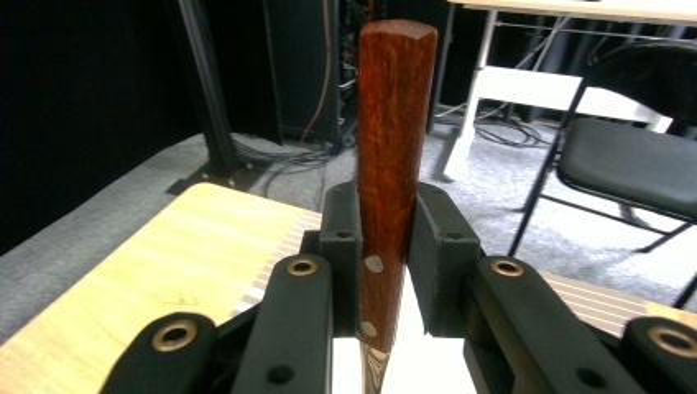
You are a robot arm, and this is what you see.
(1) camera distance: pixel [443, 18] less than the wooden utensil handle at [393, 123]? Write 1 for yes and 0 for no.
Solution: 0
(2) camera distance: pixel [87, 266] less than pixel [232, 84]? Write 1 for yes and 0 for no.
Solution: 1
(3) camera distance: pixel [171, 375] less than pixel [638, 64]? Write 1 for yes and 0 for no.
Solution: 1
